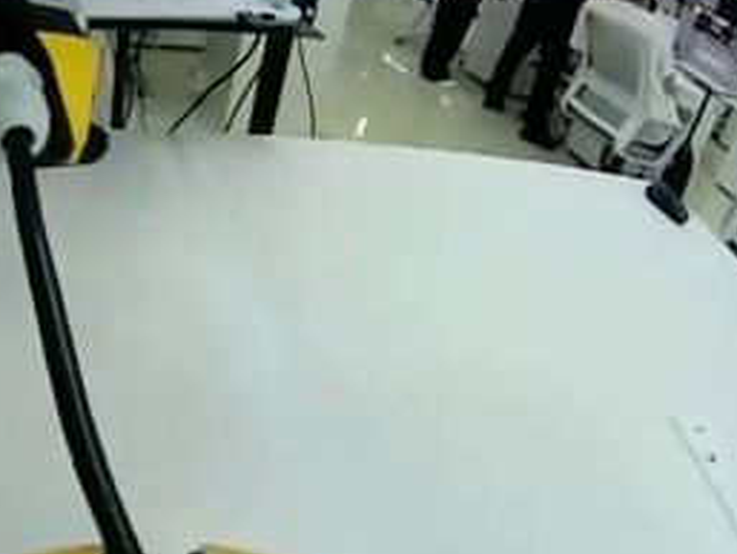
Question: what is distance between the surface at column 242, row 248 and the surface at column 414, row 411
Give it in millimeters. Just the number.
Answer: 193

Question: From where this photo was taken, how far away is the surface at column 10, row 374? Give it in millimeters. Just the number.
Answer: 304

Question: nearer the camera? the surface at column 606, row 423 or the surface at column 463, row 486
Answer: surface at column 463, row 486

Question: The surface at column 242, row 248 — depth? Give it in millimeters. Just the number.
Answer: 483

Question: Could you estimate how far the surface at column 414, row 411 is from the camera? Give it in millimeters. Just the number.
Answer: 407

Question: What's the distance to the surface at column 612, row 371 from the camera position? Give it in millimeters. Just the number.
Answer: 539

Question: Please verify whether the lens is less than 200 millimeters from the surface at column 336, row 371. Write 1 for yes and 0 for no.
Answer: 0

